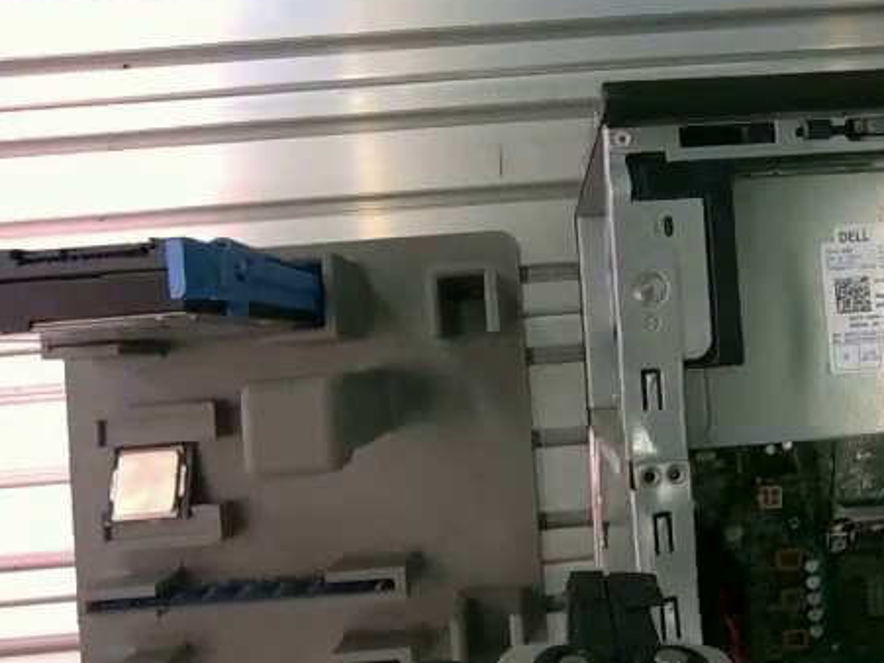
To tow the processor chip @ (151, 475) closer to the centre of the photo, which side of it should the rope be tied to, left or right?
Right.
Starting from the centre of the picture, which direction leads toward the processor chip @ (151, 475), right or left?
Left.
